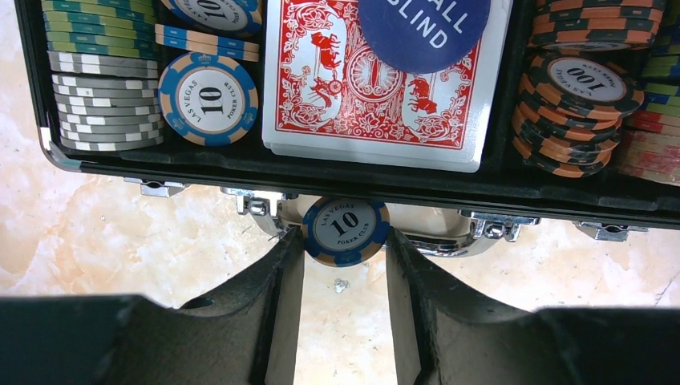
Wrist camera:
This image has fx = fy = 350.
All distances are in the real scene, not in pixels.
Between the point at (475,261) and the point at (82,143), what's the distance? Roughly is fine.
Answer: Around 7 inches.
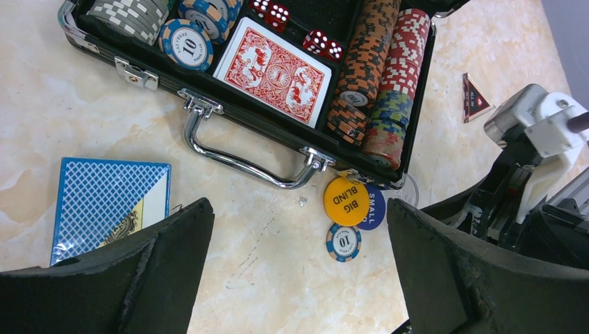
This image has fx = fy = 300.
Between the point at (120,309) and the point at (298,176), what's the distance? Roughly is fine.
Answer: Around 8 inches.
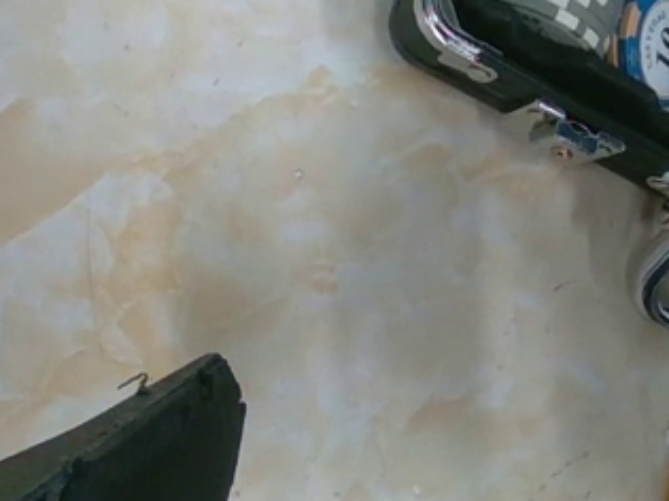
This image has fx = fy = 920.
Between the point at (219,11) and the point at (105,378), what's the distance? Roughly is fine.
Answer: Around 4 inches.
